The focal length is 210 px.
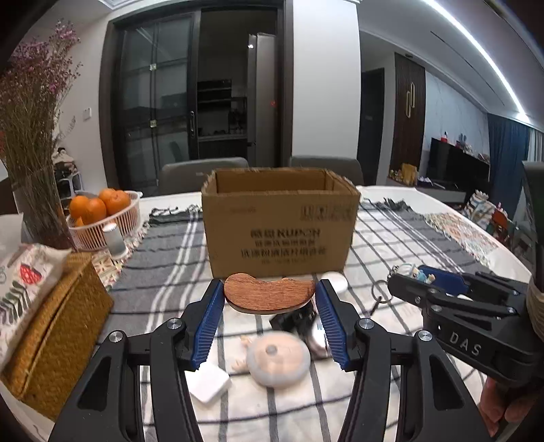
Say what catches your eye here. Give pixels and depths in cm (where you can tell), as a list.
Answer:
- wicker box [51, 333]
- open cardboard box [281, 231]: 29.9 cm
- white block [209, 383]: 16.5 cm
- silver ball [314, 336]: 21.9 cm

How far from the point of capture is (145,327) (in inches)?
9.37

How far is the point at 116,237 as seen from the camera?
1.188ft

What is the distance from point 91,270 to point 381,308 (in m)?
0.443

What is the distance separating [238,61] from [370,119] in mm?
2138

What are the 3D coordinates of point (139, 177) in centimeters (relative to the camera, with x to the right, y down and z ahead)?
(-111.5, -46.1, 150.8)

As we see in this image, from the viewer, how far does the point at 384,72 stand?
6.777 ft

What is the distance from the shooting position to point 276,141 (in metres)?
1.667

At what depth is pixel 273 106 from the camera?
1.534 metres

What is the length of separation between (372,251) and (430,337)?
39.1 cm

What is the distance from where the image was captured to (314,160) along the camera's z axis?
0.858 metres

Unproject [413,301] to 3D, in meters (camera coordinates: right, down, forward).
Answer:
(0.100, 0.049, 0.115)

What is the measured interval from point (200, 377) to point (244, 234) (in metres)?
0.197

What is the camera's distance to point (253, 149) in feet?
5.587

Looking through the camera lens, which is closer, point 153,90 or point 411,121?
point 153,90

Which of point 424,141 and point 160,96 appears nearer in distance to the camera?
point 160,96

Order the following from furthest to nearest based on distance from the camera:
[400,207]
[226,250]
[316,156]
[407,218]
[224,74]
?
1. [224,74]
2. [316,156]
3. [400,207]
4. [407,218]
5. [226,250]

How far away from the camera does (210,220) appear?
281 mm
